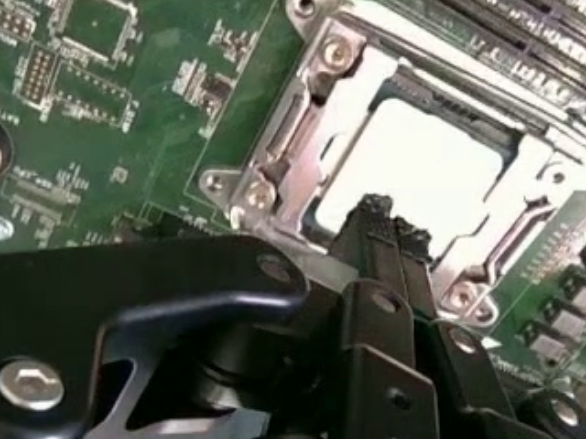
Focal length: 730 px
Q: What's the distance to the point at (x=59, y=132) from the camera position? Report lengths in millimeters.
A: 211 mm
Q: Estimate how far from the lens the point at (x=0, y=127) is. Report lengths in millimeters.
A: 211 mm
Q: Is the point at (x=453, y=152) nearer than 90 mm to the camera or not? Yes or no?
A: No
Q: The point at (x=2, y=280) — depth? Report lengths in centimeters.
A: 8.4 cm
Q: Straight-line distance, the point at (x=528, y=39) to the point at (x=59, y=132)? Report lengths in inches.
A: 5.1 in
